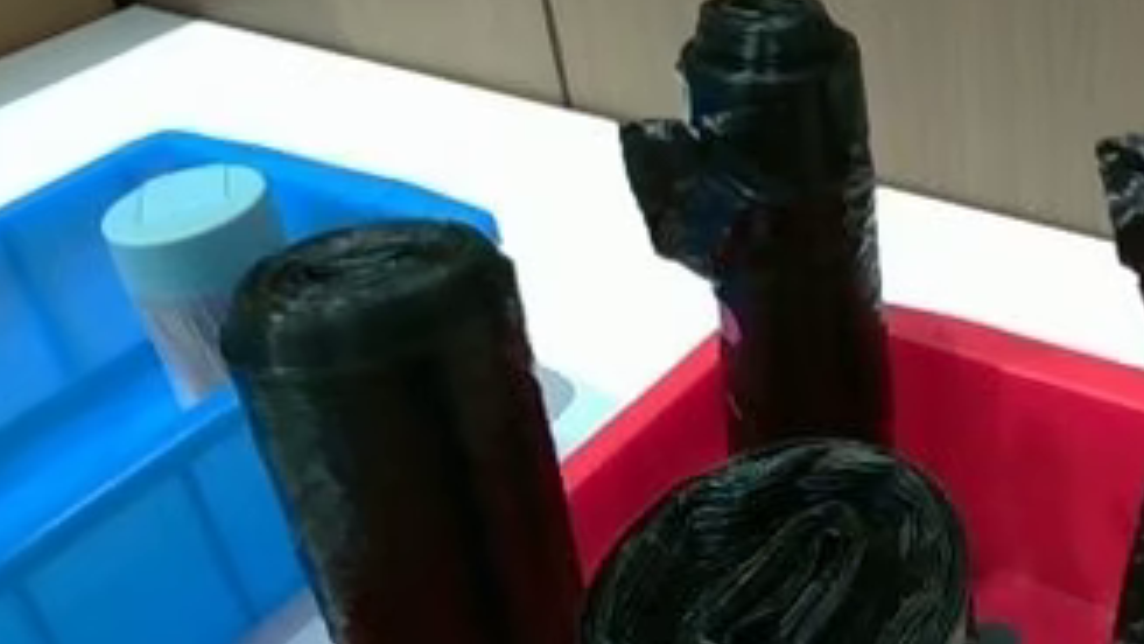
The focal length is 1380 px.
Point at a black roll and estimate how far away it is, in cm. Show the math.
Position in the image: (757, 190)
Endpoints: (650, 226), (873, 210)
Size in pixels = sqrt((873 - 650)^2 + (226 - 210)^2) = 224 px
Real size: about 5.1 cm
Depth = focal length * real size / size in pixels = 1380 * 5.1 / 224 = 31.4 cm
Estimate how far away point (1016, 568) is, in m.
0.365
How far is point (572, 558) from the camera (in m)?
0.241
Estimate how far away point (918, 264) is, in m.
0.520
